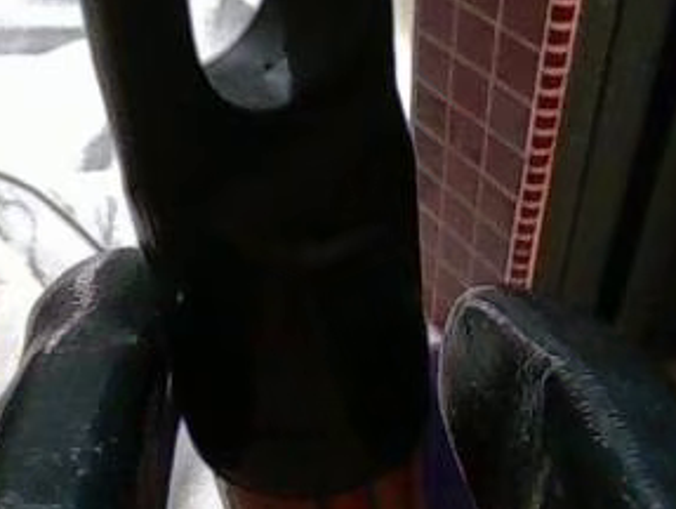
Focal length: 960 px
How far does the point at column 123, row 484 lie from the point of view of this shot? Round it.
6 centimeters

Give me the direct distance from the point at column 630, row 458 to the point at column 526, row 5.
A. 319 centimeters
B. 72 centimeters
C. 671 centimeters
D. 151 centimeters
B.

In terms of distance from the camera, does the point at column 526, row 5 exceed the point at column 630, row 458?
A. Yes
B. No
A.

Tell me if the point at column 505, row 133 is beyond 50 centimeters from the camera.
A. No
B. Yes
B.

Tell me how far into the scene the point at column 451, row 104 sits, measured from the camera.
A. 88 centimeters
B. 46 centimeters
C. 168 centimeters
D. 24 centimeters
A.

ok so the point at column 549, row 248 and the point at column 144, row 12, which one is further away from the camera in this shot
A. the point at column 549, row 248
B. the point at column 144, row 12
A.

